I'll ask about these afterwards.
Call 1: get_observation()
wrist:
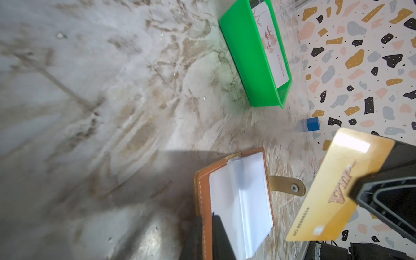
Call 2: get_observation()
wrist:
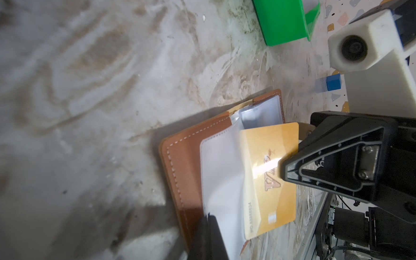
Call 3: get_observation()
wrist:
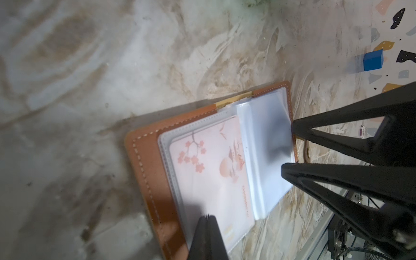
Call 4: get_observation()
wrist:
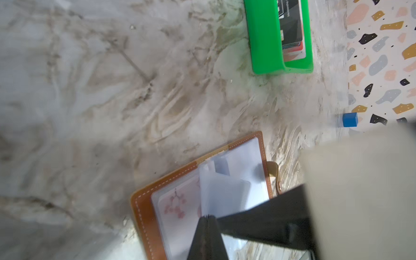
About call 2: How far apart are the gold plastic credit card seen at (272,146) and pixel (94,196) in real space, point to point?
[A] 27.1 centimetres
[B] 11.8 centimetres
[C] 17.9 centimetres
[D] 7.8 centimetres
B
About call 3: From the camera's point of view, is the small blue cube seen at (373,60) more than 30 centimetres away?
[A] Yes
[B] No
A
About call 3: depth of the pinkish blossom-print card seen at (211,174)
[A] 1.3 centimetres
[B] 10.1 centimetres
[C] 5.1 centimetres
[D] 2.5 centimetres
B
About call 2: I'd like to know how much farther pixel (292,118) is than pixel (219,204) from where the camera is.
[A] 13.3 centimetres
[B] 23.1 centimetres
A
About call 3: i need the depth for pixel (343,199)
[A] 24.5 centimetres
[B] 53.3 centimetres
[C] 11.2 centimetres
C
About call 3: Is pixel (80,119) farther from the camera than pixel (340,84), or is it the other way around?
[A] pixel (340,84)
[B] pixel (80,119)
A
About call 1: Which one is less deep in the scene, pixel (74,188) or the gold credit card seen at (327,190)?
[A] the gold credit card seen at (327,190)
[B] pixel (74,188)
B
